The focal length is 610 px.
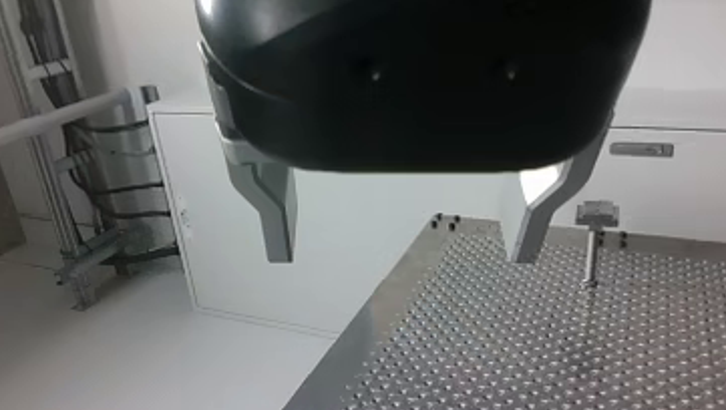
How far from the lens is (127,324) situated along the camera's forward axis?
2007 mm

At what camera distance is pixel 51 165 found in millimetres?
2023

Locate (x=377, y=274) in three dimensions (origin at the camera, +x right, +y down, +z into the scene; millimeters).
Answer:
(38, 189, 1656)

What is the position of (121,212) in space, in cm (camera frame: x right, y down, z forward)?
(-89.4, 2.6, 226.1)

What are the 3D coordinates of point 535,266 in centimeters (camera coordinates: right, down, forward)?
(23.1, 8.2, 81.7)

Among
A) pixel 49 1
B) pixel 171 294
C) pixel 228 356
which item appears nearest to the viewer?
pixel 228 356

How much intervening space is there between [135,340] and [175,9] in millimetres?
1037

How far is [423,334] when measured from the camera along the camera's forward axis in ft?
2.27

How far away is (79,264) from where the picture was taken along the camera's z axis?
82.39 inches

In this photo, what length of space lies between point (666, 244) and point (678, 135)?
0.46 metres

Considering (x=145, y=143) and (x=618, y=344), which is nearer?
(x=618, y=344)

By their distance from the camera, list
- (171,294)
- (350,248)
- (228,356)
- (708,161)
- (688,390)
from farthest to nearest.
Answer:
1. (171,294)
2. (228,356)
3. (350,248)
4. (708,161)
5. (688,390)

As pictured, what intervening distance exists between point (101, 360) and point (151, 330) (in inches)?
7.16

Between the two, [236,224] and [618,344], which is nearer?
[618,344]

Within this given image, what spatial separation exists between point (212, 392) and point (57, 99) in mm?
1114

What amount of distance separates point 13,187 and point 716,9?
2.48m

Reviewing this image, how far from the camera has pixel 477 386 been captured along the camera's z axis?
60.4 cm

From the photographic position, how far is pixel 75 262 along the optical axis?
6.871 ft

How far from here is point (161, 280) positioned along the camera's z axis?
2262 mm

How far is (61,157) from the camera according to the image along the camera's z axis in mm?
2065

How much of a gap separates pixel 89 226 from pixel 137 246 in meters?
0.18

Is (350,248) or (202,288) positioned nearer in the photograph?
(350,248)

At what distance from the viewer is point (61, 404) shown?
1.66 metres
